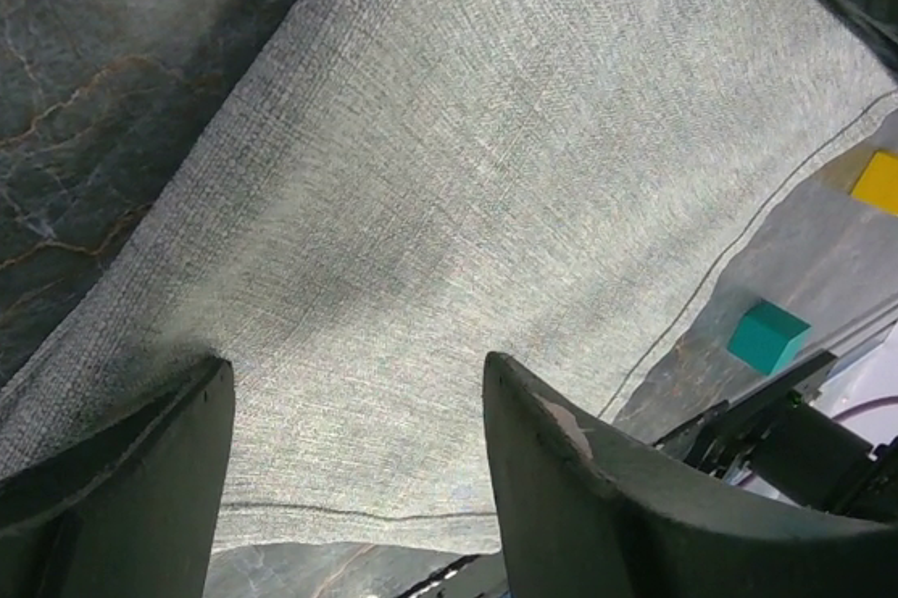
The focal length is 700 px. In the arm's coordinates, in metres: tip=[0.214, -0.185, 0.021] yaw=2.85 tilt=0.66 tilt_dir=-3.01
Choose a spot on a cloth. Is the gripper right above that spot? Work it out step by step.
Cloth: pixel (552, 86)
Going straight down, the gripper lands at: (315, 333)
Offset right in the image ≈ 0.065 m
Offset up in the image ≈ 0.045 m
Image right, in the arm's axes = (cos(yaw), sin(yaw)) = (cos(2.85), sin(2.85)) = (-0.958, 0.287)
Image up, in the arm's axes = (-sin(yaw), cos(yaw)) = (-0.287, -0.958)
Move = offset right × image right + offset up × image up = 0.065 × (-0.958, 0.287) + 0.045 × (-0.287, -0.958) = (-0.075, -0.024) m
New position = tip + move = (0.214, -0.185) + (-0.075, -0.024) = (0.139, -0.209) m
Length of the move = √((-0.075)² + (-0.024)²) = 0.079 m
Lined up (within 0.02 m)? 0.079 ≥ 0.02, so no
